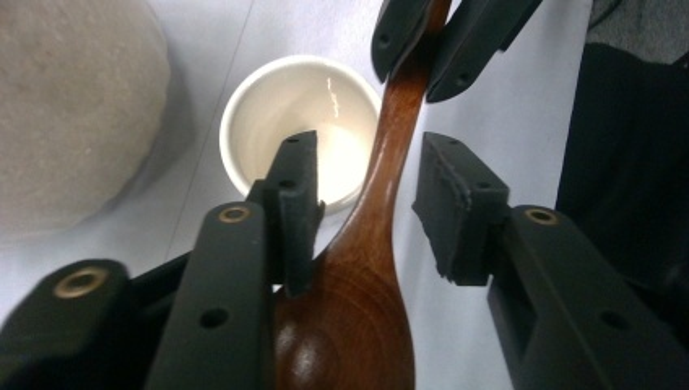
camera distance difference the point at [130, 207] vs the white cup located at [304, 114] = 36 mm
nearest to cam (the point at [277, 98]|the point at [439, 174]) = The point at [439, 174]
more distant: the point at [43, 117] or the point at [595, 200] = The point at [595, 200]
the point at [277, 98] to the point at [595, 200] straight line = 280 mm
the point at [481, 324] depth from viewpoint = 185 mm
